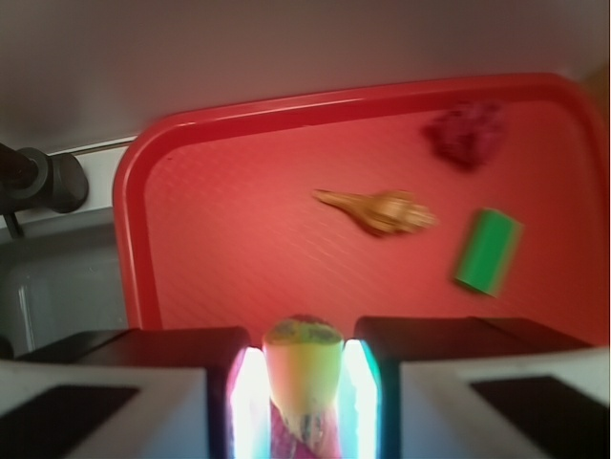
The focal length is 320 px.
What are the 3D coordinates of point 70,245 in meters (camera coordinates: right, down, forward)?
(-0.175, 0.009, 0.241)

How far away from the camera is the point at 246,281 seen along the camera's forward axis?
229mm

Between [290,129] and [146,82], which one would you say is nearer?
[146,82]

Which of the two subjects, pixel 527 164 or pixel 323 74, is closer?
pixel 323 74

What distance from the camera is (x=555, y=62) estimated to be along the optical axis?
23.2 centimetres

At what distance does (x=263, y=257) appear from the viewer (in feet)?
0.759

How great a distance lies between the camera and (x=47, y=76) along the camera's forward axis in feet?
0.544

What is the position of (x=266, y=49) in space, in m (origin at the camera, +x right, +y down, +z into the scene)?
(-0.014, -0.110, 0.183)

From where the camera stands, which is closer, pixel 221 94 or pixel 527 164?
pixel 221 94

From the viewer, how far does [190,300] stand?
22.6 cm

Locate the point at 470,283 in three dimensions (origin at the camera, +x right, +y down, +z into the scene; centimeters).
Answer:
(13.1, 3.6, 22.4)

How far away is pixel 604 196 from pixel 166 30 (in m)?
0.363

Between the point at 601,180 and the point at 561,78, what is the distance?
3.78 inches

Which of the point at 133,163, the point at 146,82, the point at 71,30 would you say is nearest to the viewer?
the point at 71,30

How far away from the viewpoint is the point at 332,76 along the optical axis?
0.716 ft

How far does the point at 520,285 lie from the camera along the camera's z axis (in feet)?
0.789

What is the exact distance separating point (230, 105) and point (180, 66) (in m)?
0.051

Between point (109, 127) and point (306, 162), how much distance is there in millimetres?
149

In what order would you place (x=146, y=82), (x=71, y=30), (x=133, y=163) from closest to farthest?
(x=71, y=30), (x=146, y=82), (x=133, y=163)

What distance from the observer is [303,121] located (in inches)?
9.40

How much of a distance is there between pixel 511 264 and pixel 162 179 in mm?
278

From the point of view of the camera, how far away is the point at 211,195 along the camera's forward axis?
0.764 ft

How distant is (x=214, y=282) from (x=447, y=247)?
0.178 m
